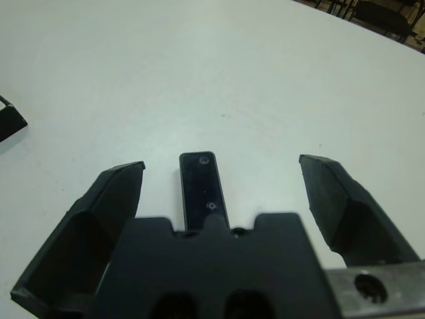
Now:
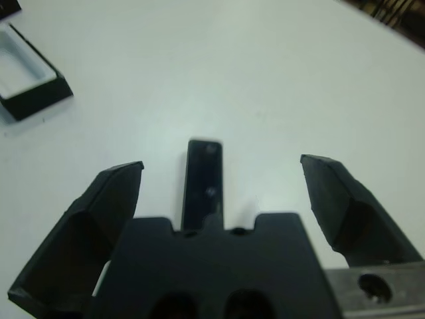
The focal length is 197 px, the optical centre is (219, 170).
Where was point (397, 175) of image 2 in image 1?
[371, 152]
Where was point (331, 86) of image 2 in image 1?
[292, 78]
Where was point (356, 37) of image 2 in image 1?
[311, 30]
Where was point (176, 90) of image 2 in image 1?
[137, 103]
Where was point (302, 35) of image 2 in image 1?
[258, 36]
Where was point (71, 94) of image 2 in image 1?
[25, 124]
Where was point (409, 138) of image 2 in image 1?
[377, 115]
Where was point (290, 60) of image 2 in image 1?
[250, 60]
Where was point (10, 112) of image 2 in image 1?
out of view
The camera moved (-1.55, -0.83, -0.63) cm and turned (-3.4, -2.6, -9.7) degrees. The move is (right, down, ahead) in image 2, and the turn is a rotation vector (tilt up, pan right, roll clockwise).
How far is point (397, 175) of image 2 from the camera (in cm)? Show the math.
In image 1: (371, 152)
Lens distortion: small
With the camera's turn undone = (371, 152) rotated by (3.4, 2.6, 9.7) degrees = (388, 167)
Disparity in x = 388 − 397 = -9 px, too small to triangulate
Depth ≈ 19.6 cm
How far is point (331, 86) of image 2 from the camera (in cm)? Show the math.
In image 1: (292, 78)
Lens distortion: small
With the camera's turn undone = (292, 78) rotated by (3.4, 2.6, 9.7) degrees = (321, 77)
Disparity in x = 321 − 331 = -10 px
Pixels from centre = 321 − 219 = 102 px
Depth = (focal length × move right − pixels from centre × move ahead) ÷ disparity = (197 × (-1.55) − 102 × (-0.63)) ÷ (-10) = (-305.35 − (-64.26)) ÷ (-10) = -241.09 ÷ (-10) = 24.1 cm
